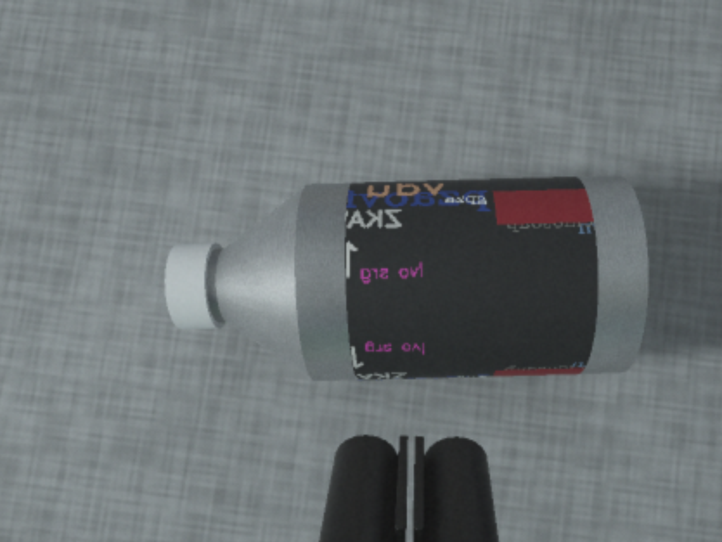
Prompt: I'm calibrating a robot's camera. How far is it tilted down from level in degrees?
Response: 78°

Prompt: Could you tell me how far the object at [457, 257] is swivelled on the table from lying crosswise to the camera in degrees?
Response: 1°

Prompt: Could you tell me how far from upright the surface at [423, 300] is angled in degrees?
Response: 70°

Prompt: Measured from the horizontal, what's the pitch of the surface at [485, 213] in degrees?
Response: 26°

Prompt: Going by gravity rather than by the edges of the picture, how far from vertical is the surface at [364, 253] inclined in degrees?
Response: 86°

